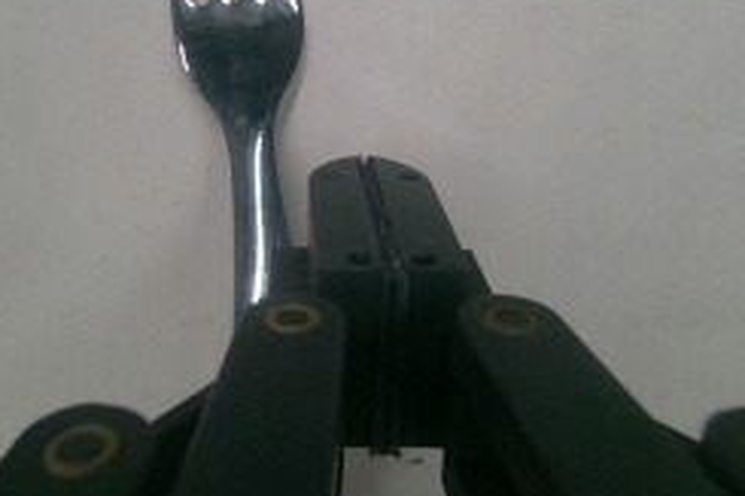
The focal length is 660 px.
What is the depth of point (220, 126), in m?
0.123
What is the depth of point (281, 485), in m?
0.051
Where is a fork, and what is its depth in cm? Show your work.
Pixel: (238, 28)
Edge pixels: (185, 65), (299, 51)
Span in the image = sqrt((299 - 185)^2 + (65 - 51)^2) = 115 px
Physical span: about 2.2 cm
Distance from the camera = focal length * physical span / span in the image = 660 * 2.2 / 115 = 12.6 cm
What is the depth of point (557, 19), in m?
0.126
